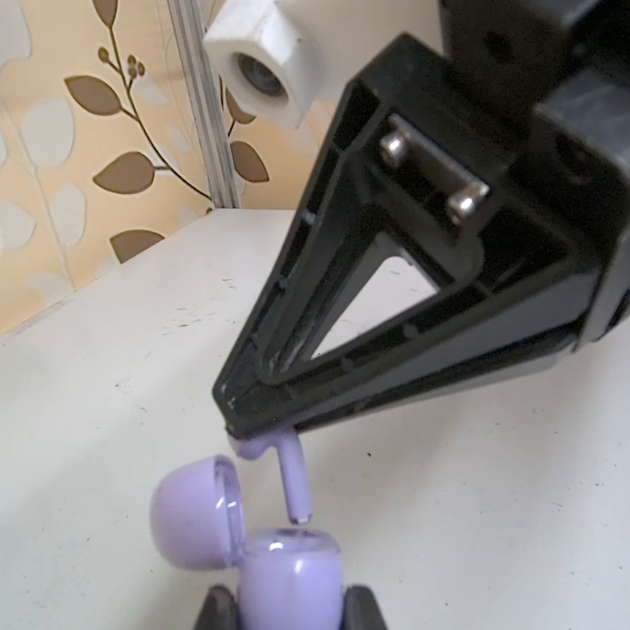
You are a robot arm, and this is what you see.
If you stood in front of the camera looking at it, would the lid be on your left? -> no
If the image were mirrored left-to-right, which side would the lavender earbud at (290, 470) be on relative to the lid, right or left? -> left
